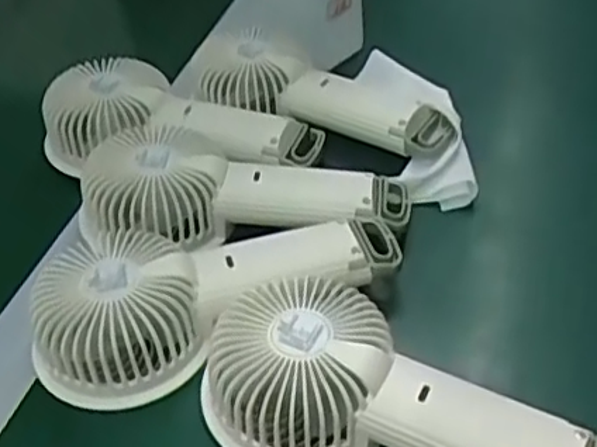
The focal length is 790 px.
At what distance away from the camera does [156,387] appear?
14.54 inches

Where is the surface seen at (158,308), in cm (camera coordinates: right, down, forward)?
(-6.5, 4.0, 37.0)

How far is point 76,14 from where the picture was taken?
4.457ft

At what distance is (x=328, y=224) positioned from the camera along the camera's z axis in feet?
1.34

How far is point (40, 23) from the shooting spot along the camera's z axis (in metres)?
1.37

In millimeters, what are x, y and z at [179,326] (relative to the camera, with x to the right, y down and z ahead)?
(-56, 49, 372)

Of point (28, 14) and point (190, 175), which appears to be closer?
point (190, 175)

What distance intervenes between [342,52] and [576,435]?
0.34 meters

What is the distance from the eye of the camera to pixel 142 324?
0.36 meters

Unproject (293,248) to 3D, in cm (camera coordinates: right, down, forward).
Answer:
(-0.3, 1.3, 40.6)

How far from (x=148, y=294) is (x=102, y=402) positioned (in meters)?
0.05

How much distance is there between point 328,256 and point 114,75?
20.1 centimetres

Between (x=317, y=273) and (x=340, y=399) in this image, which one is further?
(x=317, y=273)

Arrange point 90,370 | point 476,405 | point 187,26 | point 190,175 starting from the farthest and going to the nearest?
point 187,26, point 190,175, point 90,370, point 476,405

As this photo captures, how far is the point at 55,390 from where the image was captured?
1.220 feet

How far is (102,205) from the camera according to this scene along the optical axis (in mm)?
420

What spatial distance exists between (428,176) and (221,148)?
12.1 cm

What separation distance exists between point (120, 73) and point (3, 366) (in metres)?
0.21

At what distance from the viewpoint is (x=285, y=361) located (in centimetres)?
33.3

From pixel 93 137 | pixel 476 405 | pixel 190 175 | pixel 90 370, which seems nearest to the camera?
pixel 476 405

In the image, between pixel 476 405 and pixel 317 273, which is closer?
pixel 476 405

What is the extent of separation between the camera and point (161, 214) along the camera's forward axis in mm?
419

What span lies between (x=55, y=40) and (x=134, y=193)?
106.6cm
